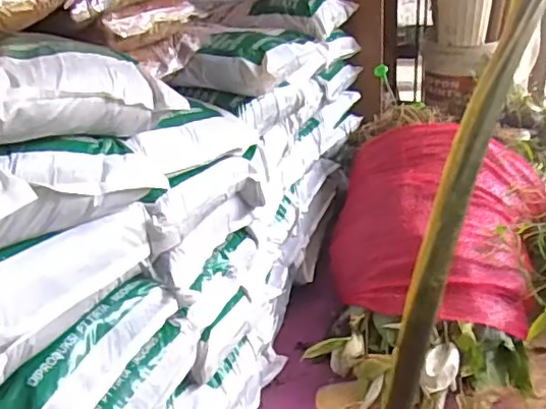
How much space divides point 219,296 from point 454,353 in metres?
0.46

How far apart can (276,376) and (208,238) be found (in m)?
0.40

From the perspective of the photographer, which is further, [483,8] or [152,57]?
[483,8]

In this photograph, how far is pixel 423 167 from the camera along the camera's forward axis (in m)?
1.32

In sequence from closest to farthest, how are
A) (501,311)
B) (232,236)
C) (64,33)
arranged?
(64,33) < (232,236) < (501,311)

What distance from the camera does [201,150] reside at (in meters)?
0.88

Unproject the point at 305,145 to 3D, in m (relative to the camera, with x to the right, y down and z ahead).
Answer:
(0.076, -0.138, 1.420)

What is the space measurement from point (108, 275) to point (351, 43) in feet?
3.94

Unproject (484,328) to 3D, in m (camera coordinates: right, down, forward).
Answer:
(0.401, 0.235, 1.130)

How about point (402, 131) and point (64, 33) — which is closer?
point (64, 33)

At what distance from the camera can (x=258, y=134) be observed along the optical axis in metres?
1.07

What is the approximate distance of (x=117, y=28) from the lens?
79.6 cm

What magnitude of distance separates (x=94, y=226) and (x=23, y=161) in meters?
0.12

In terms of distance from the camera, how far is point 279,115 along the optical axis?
1159mm

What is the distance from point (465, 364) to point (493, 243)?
26.0 centimetres

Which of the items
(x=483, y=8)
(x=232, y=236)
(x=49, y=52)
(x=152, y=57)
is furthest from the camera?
(x=483, y=8)

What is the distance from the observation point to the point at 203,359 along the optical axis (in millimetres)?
899

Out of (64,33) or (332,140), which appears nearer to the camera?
(64,33)

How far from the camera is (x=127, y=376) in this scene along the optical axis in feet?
2.40

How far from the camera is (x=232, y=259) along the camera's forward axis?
1.03 meters

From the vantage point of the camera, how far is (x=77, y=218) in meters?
0.63

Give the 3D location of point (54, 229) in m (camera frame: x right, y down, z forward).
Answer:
(-0.214, 0.025, 0.602)

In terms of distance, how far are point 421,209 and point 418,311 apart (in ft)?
3.32
